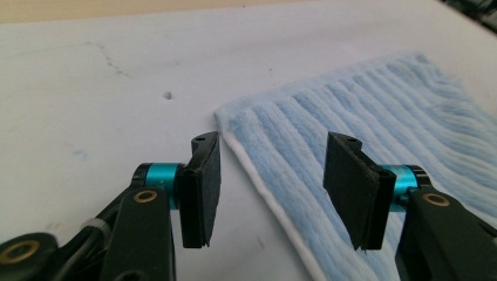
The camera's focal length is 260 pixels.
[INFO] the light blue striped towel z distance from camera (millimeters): 212
